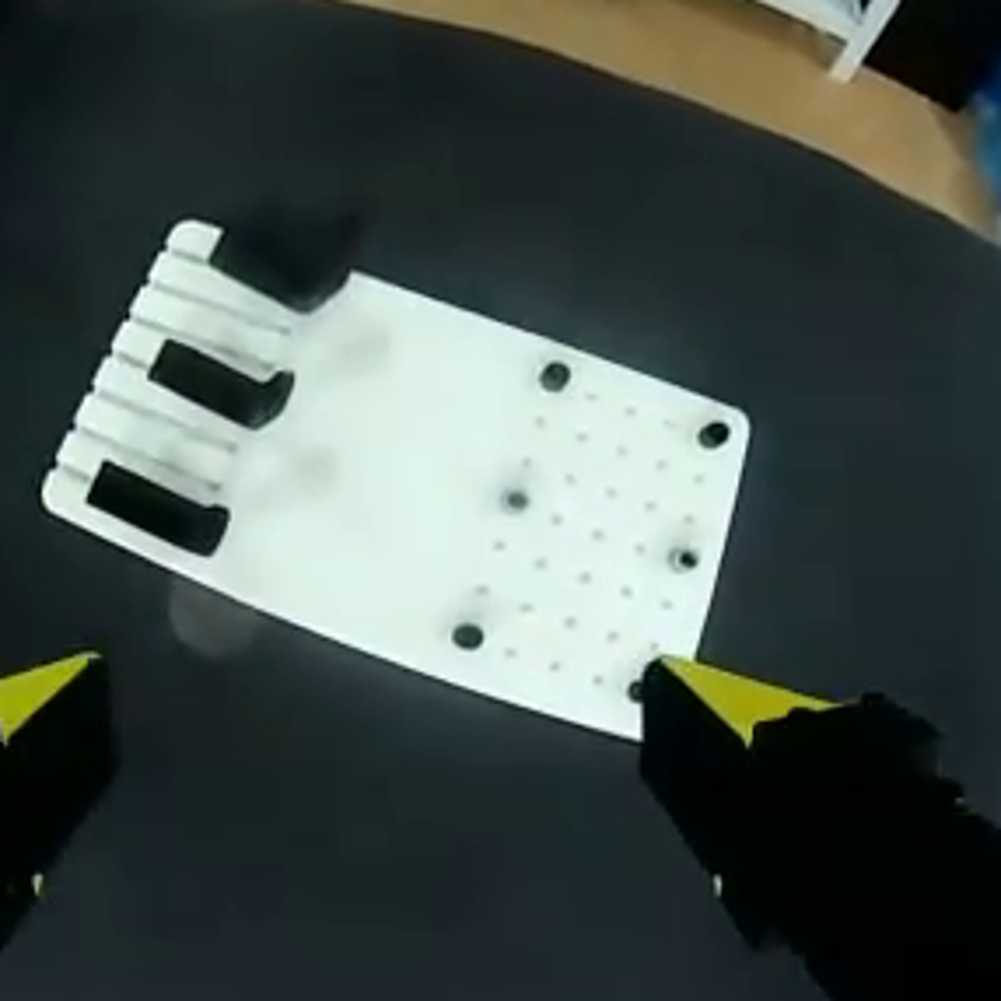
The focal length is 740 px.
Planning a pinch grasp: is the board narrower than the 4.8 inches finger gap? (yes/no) No
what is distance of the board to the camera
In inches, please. 12.1 inches
